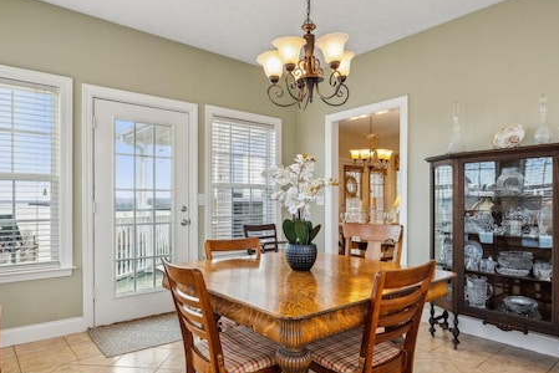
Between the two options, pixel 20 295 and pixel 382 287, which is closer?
pixel 382 287

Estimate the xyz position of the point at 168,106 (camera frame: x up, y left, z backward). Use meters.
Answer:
(0.80, 1.11, -3.79)

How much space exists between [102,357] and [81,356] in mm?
166

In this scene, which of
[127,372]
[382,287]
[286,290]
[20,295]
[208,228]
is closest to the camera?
[382,287]

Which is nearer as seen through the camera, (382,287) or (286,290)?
(382,287)

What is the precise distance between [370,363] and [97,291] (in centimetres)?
276

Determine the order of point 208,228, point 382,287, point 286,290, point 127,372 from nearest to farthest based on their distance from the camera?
point 382,287 < point 286,290 < point 127,372 < point 208,228

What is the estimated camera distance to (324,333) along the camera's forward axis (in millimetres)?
1335

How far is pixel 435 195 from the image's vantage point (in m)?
3.24

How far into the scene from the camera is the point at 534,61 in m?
2.94

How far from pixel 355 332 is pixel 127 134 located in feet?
9.10

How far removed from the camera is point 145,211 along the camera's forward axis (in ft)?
11.9

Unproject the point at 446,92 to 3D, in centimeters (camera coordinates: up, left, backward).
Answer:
(85, -151, -345)

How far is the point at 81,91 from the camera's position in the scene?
3.29 m

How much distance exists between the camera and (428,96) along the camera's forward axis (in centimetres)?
357

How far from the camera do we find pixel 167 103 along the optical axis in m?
3.78

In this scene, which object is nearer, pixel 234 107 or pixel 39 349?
pixel 39 349

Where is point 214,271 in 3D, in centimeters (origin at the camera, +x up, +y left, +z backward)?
(-47, 36, -203)

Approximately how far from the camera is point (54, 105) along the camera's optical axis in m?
3.19

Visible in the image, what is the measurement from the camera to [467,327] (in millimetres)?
3211

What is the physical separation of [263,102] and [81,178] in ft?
7.33

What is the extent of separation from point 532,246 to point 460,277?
55 cm

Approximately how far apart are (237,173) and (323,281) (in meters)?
2.72
